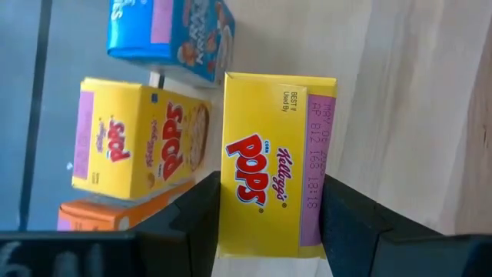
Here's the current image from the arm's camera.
**Question:** Tell me the actual length of the yellow box near (274, 166).
1: 6.6 centimetres 2: 14.1 centimetres
**Answer:** 1

**Question:** Determine the physical width of the yellow box near (274, 166).
1: 2.0 centimetres 2: 7.2 centimetres 3: 1.0 centimetres 4: 3.8 centimetres
**Answer:** 4

**Question:** Depth to the yellow box near (274, 166), please.
1: 5.7 centimetres 2: 9.0 centimetres 3: 3.5 centimetres
**Answer:** 2

